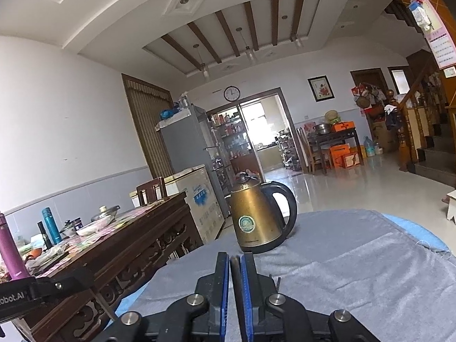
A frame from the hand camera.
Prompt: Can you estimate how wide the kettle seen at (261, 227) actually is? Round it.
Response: Roughly 8 inches.

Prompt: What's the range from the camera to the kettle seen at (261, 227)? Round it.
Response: Maybe 24 inches.

